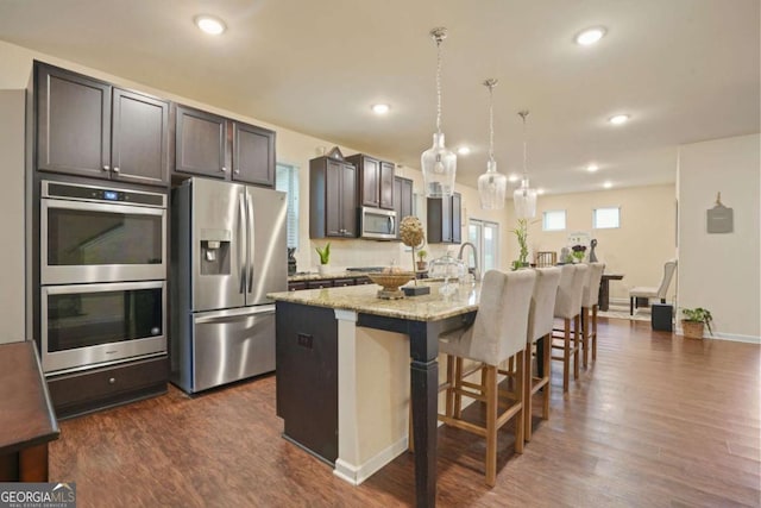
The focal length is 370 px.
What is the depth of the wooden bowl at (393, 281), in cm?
201.0
